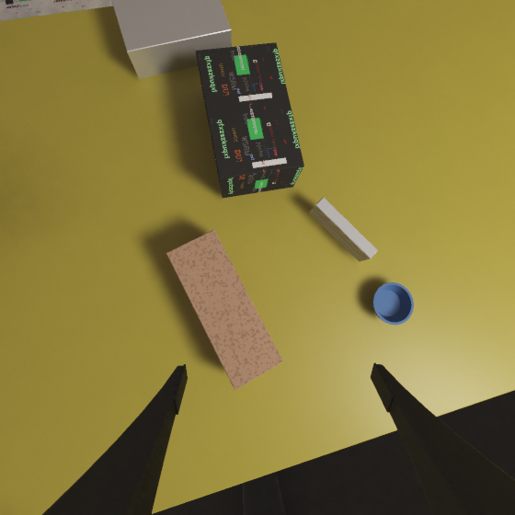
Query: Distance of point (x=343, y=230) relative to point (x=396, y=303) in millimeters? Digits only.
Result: 140
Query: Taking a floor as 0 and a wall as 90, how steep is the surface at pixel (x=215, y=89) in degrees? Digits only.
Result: 0
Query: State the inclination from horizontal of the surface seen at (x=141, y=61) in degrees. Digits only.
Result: 90
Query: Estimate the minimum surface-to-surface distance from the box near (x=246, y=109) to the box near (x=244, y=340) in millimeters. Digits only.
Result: 61
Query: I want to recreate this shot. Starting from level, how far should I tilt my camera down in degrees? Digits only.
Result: 81
